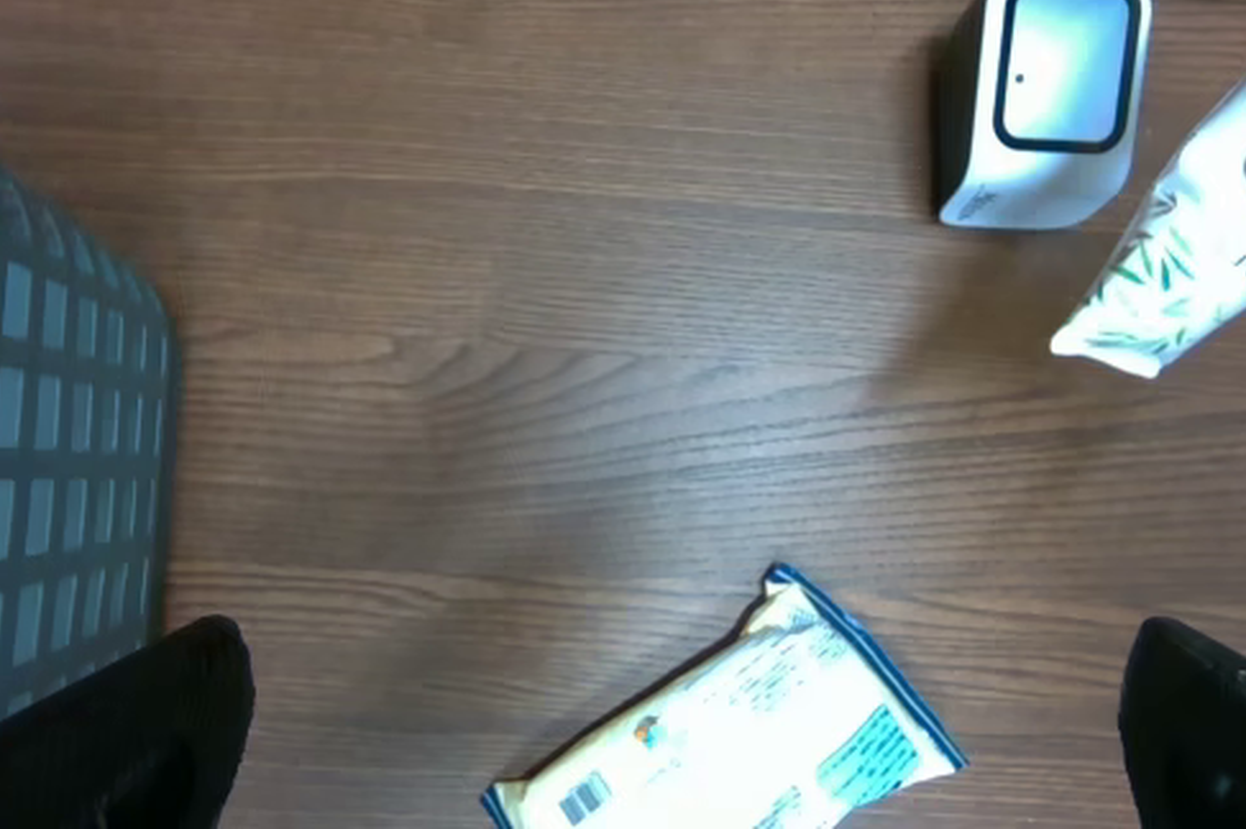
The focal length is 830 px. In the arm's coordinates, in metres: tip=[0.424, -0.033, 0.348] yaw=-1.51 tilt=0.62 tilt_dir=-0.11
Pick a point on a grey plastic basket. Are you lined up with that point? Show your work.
Grey plastic basket: at (11, 328)
Spot straight below the gripper: (588, 533)
Gap right in the image ≈ -0.193 m
Gap up in the image ≈ 0.070 m
Image right, in the arm's axes = (cos(yaw), sin(yaw)) = (cos(-1.51), sin(-1.51)) = (0.061, -0.998)
Image up, in the arm's axes = (-sin(yaw), cos(yaw)) = (0.998, 0.061)
Move = gap right * image right + gap up * image up = -0.193 * (0.061, -0.998) + 0.070 * (0.998, 0.061) = (0.058, 0.197) m
Goal = tip + move = (0.424, -0.033) + (0.058, 0.197) = (0.482, 0.164) m
Length of the move = sqrt(0.058^2 + 0.197^2) = 0.205 m
Lined up (within 0.02 m)? 0.205 >= 0.02, so no
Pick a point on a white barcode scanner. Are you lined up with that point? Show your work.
White barcode scanner: at (1045, 49)
Spot straight below the gripper: (588, 533)
Gap right in the image ≈ 0.219 m
Gap up in the image ≈ 0.244 m
Image right, in the arm's axes = (cos(yaw), sin(yaw)) = (cos(-1.51), sin(-1.51)) = (0.061, -0.998)
Image up, in the arm's axes = (-sin(yaw), cos(yaw)) = (0.998, 0.061)
Move = gap right * image right + gap up * image up = 0.219 * (0.061, -0.998) + 0.244 * (0.998, 0.061) = (0.257, -0.204) m
Goal = tip + move = (0.424, -0.033) + (0.257, -0.204) = (0.681, -0.237) m
Length of the move = sqrt(0.257^2 + (-0.204)^2) = 0.328 m
Lined up (within 0.02 m)? 0.328 >= 0.02, so no
